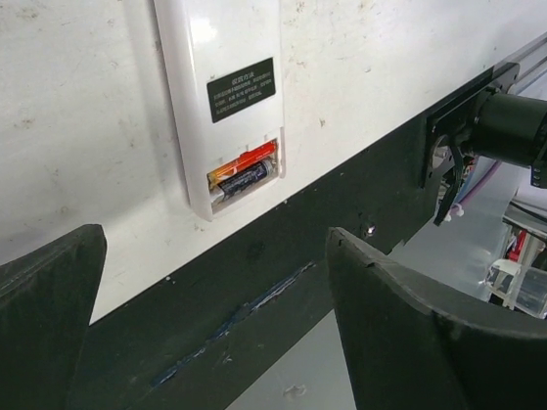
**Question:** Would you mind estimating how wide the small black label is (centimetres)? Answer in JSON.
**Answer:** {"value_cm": 1.6}

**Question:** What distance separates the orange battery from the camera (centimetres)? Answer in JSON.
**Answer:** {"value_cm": 20.0}

